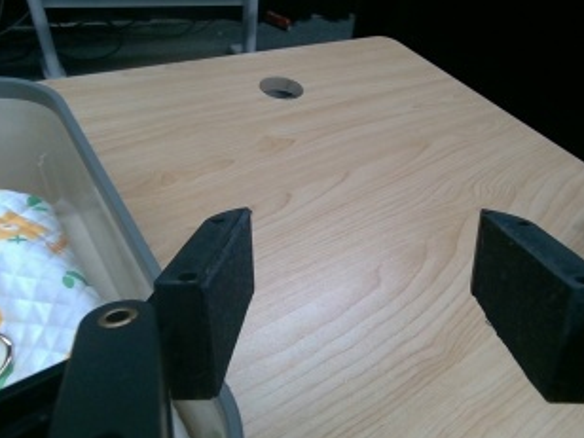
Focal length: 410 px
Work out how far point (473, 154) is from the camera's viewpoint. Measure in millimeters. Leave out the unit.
424
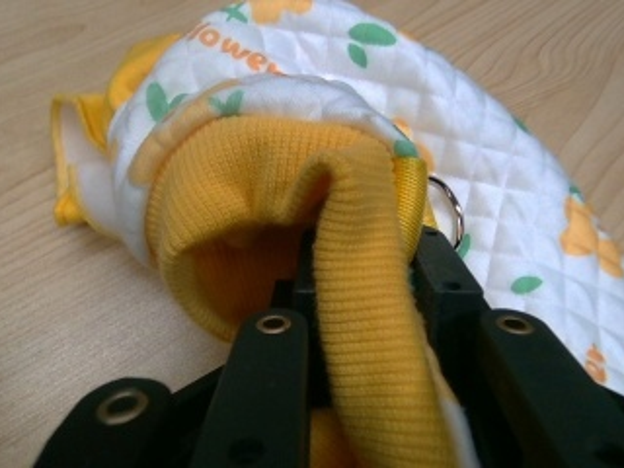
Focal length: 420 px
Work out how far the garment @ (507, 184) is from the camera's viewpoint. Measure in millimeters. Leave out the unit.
111
